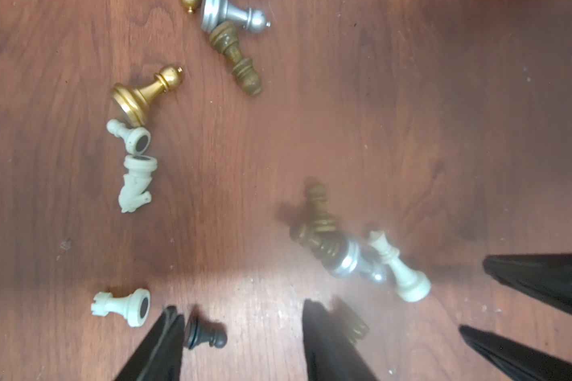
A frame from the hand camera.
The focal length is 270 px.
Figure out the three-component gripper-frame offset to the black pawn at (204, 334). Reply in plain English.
Using the gripper's own axes, the move from the fingertips to the black pawn at (204, 334) is 25 mm to the left, 67 mm down and 32 mm forward.
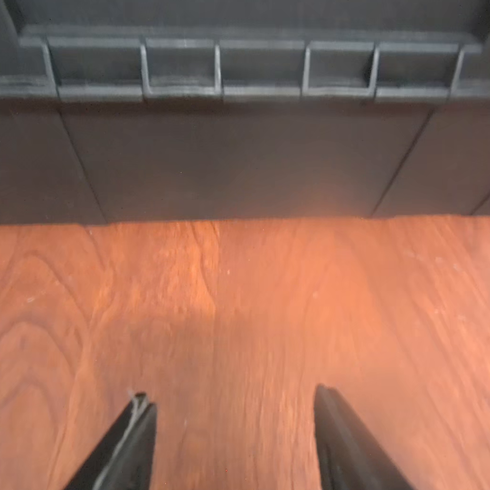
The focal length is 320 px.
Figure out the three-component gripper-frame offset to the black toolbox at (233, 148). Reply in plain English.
Using the gripper's own axes, the move from the fingertips to the black toolbox at (233, 148) is 3 mm to the left, 45 mm up and 86 mm forward.
